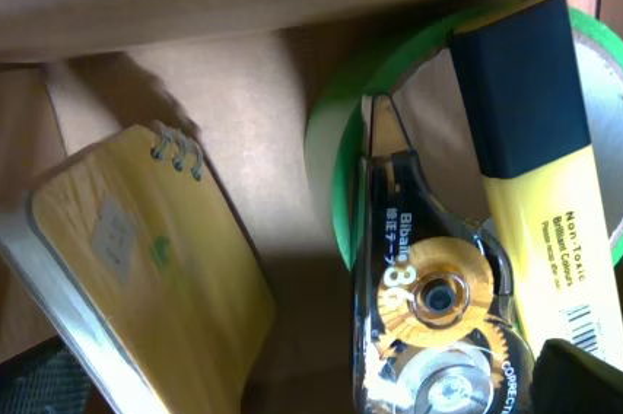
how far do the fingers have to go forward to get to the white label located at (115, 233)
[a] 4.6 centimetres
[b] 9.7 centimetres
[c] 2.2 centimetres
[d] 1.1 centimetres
[d] 1.1 centimetres
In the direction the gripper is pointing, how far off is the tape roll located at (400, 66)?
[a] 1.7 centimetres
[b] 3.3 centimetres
[b] 3.3 centimetres
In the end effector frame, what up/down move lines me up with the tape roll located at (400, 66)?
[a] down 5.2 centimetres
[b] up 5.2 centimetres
[b] up 5.2 centimetres
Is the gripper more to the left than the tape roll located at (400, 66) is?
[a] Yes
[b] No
[a] Yes
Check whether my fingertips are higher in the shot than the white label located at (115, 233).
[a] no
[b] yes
[a] no
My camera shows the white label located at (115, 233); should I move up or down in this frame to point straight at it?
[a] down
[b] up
[b] up
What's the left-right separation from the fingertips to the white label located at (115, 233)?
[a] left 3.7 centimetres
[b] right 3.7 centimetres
[a] left 3.7 centimetres
